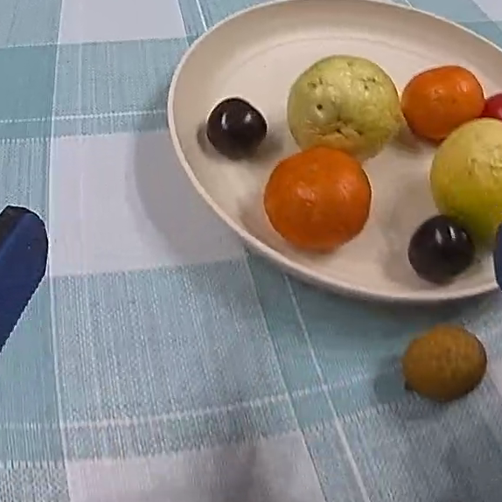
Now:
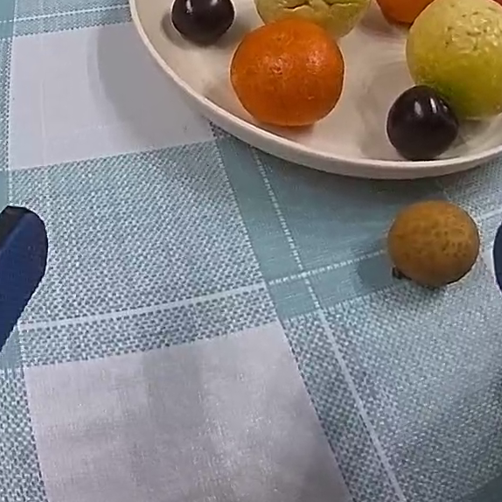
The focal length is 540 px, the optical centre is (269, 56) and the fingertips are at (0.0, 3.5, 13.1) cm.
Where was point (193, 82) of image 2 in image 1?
[227, 204]
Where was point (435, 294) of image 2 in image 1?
[443, 406]
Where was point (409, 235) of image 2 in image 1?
[423, 359]
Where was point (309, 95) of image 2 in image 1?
[338, 225]
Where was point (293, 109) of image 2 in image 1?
[322, 236]
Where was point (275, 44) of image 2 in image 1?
[308, 175]
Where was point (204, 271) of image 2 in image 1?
[233, 382]
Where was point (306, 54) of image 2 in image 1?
[337, 187]
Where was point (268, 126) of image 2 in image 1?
[297, 249]
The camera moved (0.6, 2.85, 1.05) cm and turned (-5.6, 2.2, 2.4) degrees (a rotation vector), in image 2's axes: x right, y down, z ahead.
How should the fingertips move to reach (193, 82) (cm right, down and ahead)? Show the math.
Match in image 1: (227, 204)
Lens distortion: too large to triangulate
Depth ≈ 21.0 cm
Right of the camera = (x - centre x) × depth / focal length = (193 - 269) × 21.0 / 540 = -3.0 cm
Down from the camera = (y - centre y) × depth / focal length = (82 - 56) × 21.0 / 540 = 1.0 cm
From the fingertips = (right, down, depth) - fingertips = (-3.0, 1.0, 21.0) - (0.0, 3.5, 13.1) = (-3.0, -2.5, 7.9) cm
Would closing now pinch that exact spot? no
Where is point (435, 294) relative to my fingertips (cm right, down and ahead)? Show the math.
Match in image 1: (443, 406)
Lens distortion: too large to triangulate
Depth ≈ 15.7 cm
Right of the camera ≈ 5.4 cm
Down from the camera ≈ 7.7 cm
From the fingertips = (right, down, depth) - fingertips = (5.4, 7.7, 15.7) - (0.0, 3.5, 13.1) = (5.4, 4.2, 2.6) cm
Would closing now pinch that exact spot? no
